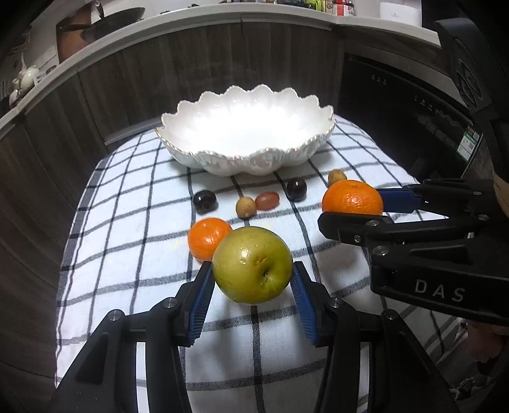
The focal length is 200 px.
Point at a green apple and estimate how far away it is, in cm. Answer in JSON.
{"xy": [251, 261], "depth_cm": 9.8}
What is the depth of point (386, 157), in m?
0.28
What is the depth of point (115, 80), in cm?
41.5
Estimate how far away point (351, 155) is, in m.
0.29
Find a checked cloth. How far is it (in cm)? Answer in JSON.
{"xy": [128, 258], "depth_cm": 18.6}
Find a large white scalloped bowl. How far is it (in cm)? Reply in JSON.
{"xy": [258, 131], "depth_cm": 34.1}
